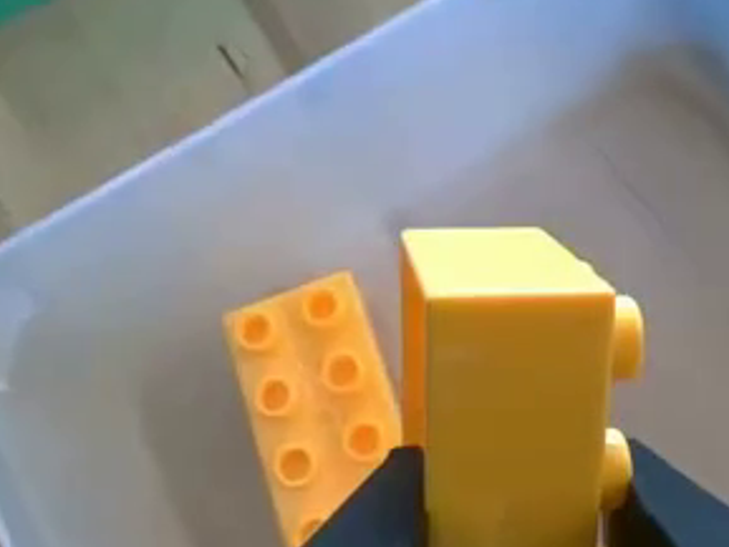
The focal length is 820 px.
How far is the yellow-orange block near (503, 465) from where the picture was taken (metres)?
0.084

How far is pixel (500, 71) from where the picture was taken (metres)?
0.189

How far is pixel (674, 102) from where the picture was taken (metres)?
0.213

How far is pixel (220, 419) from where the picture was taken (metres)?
0.208

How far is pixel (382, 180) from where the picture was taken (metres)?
0.205

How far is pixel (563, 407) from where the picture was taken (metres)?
0.083

